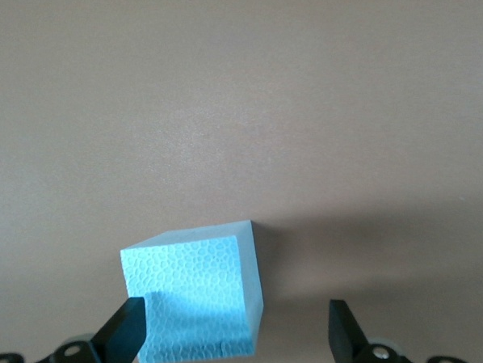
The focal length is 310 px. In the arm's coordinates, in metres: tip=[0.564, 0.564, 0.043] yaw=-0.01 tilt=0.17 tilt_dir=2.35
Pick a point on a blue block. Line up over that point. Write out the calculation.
Blue block: pixel (195, 292)
Spot straight below the gripper: (239, 305)
Error right in the picture ≈ -0.017 m
Error up in the picture ≈ 0.013 m
Picture right, in the arm's axes = (cos(yaw), sin(yaw)) = (cos(-0.01), sin(-0.01)) = (1.000, -0.010)
Picture up, in the arm's axes = (-sin(yaw), cos(yaw)) = (0.010, 1.000)
Move = error right · picture right + error up · picture up = -0.017 · (1.000, -0.010) + 0.013 · (0.010, 1.000) = (-0.017, 0.013) m
Goal = tip + move = (0.564, 0.564) + (-0.017, 0.013) = (0.547, 0.577) m
Distance to move = √((-0.017)² + 0.013²) = 0.021 m
Lined up to begin with (within 0.02 m)? 0.021 ≥ 0.02, so no
